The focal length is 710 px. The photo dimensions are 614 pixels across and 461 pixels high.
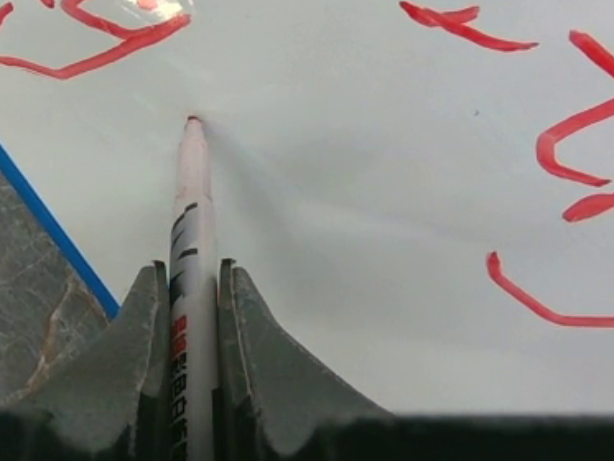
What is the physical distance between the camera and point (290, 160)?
0.177 m

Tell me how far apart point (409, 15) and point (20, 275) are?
155mm

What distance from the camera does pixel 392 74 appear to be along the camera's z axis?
0.524 feet

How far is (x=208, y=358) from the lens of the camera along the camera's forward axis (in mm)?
116

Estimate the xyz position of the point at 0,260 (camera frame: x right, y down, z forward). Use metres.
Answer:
(-0.103, 0.010, 0.227)

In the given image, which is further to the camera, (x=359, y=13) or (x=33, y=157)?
(x=33, y=157)

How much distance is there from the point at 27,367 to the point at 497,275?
0.520 ft

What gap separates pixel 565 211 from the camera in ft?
0.562

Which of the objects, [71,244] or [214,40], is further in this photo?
[71,244]

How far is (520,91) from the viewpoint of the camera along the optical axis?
6.18 inches

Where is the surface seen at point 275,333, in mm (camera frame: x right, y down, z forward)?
(-5, 15, 105)

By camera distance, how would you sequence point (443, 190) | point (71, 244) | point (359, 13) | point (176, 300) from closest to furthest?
point (176, 300)
point (359, 13)
point (443, 190)
point (71, 244)

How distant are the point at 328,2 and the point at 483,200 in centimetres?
5.9

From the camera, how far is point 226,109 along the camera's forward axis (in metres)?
0.172

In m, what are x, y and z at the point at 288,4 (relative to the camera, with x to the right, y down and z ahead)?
(-0.004, -0.049, 0.154)

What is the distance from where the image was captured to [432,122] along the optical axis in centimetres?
16.4

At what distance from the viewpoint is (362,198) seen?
179 mm

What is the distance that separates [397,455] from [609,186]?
5.77 inches

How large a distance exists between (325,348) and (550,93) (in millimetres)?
96

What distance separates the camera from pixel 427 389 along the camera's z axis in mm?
212

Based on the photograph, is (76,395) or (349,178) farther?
(349,178)

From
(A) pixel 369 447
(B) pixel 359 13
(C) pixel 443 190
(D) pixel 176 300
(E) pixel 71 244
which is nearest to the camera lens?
(A) pixel 369 447
